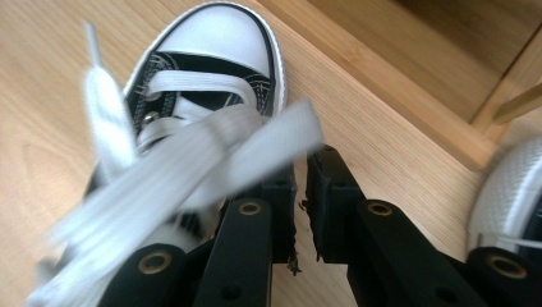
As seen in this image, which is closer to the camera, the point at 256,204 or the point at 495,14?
the point at 256,204

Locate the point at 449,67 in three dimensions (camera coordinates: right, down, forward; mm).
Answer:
(134, -64, 207)

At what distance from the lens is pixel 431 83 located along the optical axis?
200mm

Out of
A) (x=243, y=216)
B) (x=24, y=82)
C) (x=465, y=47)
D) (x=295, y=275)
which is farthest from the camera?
(x=465, y=47)

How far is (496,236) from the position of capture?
0.145 metres

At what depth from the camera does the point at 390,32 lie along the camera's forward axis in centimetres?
21.3

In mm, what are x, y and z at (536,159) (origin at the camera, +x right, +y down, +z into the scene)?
(147, 3, 153)

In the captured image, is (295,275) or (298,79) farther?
(298,79)

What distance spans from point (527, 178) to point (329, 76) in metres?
0.129

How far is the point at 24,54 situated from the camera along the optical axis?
18.1cm

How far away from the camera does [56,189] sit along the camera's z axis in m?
0.155

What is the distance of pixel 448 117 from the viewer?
0.186 metres

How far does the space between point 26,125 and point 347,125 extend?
0.199 meters

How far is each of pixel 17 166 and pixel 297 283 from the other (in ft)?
0.561

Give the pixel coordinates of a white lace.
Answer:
[193, 159]

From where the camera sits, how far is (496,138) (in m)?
0.185

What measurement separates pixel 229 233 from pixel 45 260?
136mm

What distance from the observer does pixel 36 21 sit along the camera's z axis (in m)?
0.191
